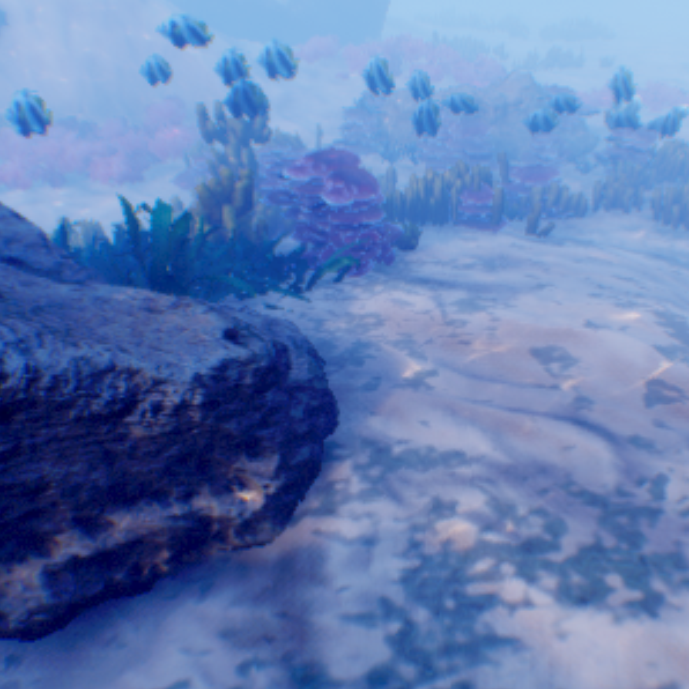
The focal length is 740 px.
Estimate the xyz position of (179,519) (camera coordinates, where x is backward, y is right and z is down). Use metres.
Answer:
(-4.05, -0.86, 0.94)

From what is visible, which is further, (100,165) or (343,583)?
(100,165)

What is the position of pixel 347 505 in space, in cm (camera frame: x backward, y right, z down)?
(-444, 4, 97)

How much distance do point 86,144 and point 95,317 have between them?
1455 centimetres

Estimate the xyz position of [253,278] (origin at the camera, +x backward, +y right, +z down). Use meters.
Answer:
(-7.64, -0.87, -0.65)

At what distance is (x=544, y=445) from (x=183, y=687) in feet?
8.56

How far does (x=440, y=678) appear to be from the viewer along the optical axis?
3331 millimetres

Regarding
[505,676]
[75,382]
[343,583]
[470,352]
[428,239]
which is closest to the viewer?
[505,676]

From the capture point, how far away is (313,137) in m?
19.9

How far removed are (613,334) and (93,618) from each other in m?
4.52

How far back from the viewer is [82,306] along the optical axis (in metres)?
4.55

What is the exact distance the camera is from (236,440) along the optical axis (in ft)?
13.9

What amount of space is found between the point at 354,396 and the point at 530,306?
2.31 meters

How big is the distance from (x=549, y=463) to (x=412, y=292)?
3.27m

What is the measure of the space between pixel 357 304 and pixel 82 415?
4.01 meters

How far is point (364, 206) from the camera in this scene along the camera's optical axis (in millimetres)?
8901

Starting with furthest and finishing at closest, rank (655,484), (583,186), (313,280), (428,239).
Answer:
1. (583,186)
2. (428,239)
3. (313,280)
4. (655,484)

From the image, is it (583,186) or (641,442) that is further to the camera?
(583,186)

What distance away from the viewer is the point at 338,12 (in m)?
30.2

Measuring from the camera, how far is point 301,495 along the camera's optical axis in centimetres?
455

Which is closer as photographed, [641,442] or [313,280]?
[641,442]

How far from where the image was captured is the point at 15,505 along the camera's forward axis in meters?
3.65

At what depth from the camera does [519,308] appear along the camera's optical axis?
685 centimetres
